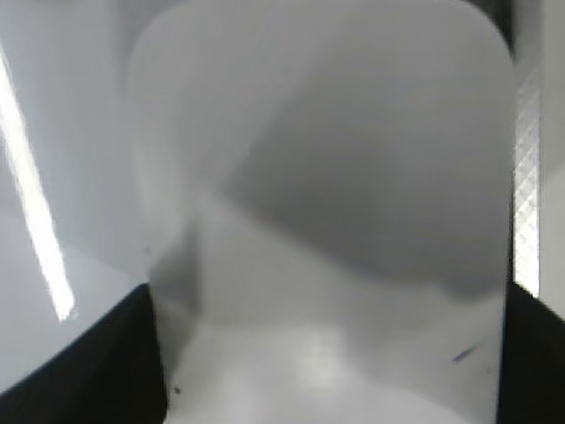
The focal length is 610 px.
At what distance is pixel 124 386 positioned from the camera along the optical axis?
0.314 feet

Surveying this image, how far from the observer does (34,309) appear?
15.3 cm

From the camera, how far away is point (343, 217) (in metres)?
0.097

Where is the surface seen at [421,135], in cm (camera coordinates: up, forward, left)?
(1.2, 9.1, -2.1)

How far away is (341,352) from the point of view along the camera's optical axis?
105 mm

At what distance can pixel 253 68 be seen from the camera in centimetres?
9.2

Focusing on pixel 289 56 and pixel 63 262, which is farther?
pixel 63 262

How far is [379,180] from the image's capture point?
0.309 feet

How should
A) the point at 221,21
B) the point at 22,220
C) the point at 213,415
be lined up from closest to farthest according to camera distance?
the point at 221,21, the point at 213,415, the point at 22,220

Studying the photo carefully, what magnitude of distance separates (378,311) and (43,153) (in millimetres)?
80

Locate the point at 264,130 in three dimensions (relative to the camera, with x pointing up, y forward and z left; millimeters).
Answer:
(13, 94, 3)

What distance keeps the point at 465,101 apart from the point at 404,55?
0.011 metres

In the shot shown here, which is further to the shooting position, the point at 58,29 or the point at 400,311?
the point at 58,29

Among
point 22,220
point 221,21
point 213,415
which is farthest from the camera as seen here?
point 22,220

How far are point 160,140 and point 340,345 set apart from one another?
0.045 meters

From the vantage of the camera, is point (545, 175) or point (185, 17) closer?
point (185, 17)

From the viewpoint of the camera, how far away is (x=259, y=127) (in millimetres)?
94

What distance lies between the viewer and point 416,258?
3.83 inches

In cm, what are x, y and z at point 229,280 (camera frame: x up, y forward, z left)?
(-1.1, 10.3, 0.9)

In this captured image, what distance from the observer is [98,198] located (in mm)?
138

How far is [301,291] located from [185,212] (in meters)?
0.023

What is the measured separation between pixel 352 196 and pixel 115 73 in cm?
5.9

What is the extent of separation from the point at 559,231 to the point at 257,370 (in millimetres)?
75
